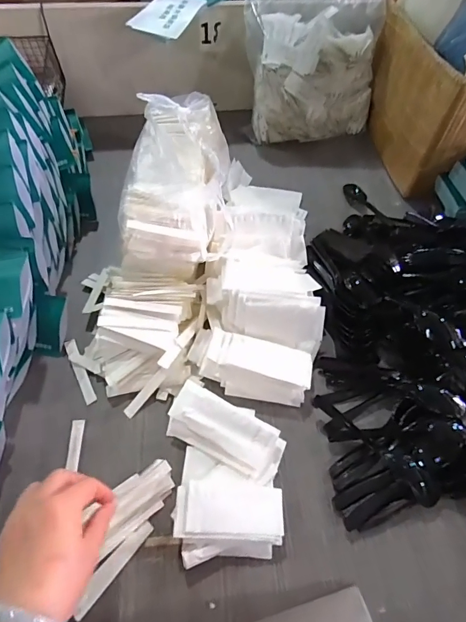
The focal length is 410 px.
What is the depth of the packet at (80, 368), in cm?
50.7
